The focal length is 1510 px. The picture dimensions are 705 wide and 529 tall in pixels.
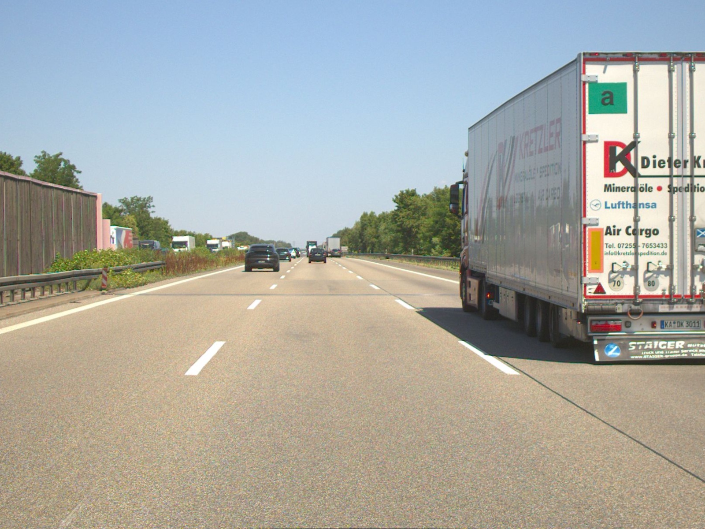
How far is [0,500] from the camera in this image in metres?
9.04

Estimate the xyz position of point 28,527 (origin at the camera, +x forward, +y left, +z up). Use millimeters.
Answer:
(8187, 1755, -1414)

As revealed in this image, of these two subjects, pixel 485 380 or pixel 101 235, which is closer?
pixel 485 380

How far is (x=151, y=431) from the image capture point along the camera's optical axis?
1237cm

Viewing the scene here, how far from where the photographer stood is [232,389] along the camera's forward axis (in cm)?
1605

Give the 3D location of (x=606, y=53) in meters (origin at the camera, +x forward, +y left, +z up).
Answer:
(18.05, -3.03, 2.51)

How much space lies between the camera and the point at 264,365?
19.0 metres

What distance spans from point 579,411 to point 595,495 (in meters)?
4.96

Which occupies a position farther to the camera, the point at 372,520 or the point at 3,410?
the point at 3,410

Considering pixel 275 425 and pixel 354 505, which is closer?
pixel 354 505

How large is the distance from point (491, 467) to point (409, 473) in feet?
2.18

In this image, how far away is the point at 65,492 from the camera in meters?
9.32

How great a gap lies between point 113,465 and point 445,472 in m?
2.30

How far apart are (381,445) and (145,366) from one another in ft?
25.1

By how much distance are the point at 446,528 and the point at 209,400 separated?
6933 millimetres

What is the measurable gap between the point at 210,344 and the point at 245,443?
439 inches

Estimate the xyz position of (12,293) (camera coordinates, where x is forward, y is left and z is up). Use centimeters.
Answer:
(3467, 780, -67)

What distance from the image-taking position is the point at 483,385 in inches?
648

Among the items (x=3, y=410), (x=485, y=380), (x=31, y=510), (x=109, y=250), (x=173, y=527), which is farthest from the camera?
(x=109, y=250)

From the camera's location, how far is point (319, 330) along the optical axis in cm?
2647

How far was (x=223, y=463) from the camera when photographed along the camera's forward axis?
1061 centimetres

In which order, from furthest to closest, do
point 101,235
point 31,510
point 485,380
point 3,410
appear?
point 101,235
point 485,380
point 3,410
point 31,510

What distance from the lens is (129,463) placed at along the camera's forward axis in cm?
1060
